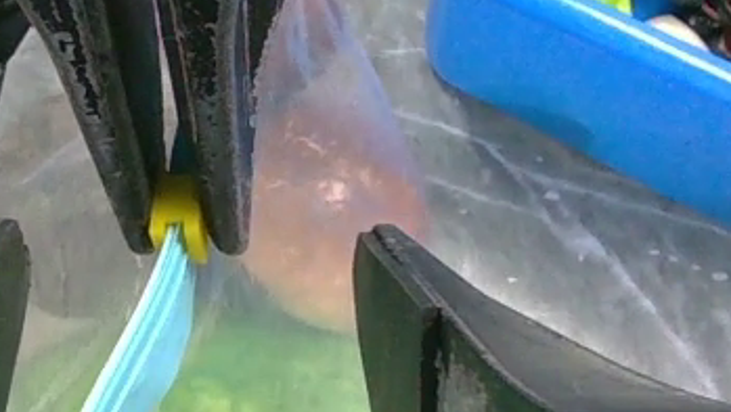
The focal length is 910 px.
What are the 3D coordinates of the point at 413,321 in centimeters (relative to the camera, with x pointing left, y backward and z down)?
(-0.5, -10.2, 1.2)

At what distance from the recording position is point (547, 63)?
1.298 feet

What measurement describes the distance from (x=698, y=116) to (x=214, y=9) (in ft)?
0.973

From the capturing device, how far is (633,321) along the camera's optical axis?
0.439 meters

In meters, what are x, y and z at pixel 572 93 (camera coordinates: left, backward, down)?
(-0.088, -0.409, -0.050)

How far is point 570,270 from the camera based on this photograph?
44.4 centimetres

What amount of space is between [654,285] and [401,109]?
5.61 inches

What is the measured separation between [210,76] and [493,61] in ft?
1.026

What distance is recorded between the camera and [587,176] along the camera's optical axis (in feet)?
1.523

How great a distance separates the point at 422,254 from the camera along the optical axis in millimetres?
125

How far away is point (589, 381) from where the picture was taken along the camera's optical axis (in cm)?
8.5

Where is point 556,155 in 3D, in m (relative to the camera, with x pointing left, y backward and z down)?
(-0.091, -0.466, -0.026)

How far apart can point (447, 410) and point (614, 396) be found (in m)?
0.017

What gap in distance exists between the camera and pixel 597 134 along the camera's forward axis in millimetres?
436

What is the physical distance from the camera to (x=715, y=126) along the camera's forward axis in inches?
14.85

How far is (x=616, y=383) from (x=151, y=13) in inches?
3.39

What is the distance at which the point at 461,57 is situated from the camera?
43.2 centimetres
